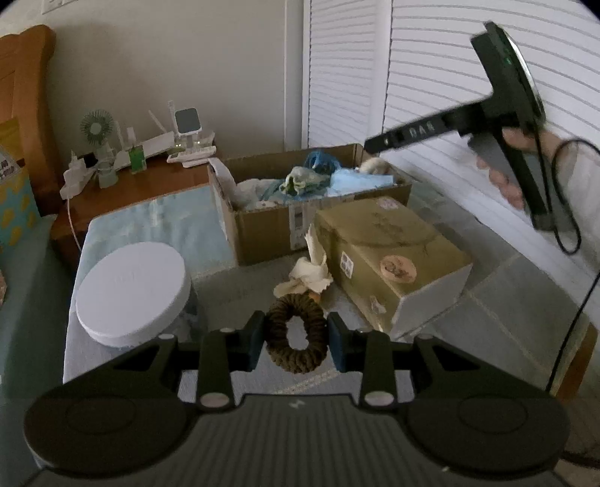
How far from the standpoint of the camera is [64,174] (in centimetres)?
53.3

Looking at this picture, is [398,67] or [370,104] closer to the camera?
[398,67]

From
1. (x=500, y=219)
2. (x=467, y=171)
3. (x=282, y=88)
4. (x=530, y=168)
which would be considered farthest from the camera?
(x=282, y=88)

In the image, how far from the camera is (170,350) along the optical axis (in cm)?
7.8

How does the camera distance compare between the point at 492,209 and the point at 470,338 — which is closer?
the point at 470,338

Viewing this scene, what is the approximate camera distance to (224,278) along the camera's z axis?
0.278 meters

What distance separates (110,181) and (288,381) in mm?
682

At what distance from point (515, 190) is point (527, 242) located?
190 mm

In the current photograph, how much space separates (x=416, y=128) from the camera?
0.650 ft

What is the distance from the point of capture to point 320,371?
0.201 metres

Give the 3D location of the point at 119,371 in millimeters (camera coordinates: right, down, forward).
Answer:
(-50, 33, 61)

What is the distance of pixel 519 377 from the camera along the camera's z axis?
173 mm

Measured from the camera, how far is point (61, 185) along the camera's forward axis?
553 millimetres

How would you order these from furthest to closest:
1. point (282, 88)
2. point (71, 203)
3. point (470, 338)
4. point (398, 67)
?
point (282, 88) > point (71, 203) > point (398, 67) > point (470, 338)

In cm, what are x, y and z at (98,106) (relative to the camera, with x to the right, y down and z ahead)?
(-62.3, -45.5, 62.1)

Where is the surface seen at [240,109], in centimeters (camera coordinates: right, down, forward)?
(-19.2, -48.8, 85.6)

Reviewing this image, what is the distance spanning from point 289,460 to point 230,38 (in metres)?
0.995

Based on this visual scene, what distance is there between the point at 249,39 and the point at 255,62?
0.294ft

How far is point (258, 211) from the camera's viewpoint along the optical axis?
25.4 cm

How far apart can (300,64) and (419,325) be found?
0.927 meters

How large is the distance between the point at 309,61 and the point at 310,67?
0.076 ft

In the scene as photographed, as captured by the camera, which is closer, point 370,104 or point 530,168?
point 530,168

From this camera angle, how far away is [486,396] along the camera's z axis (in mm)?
53
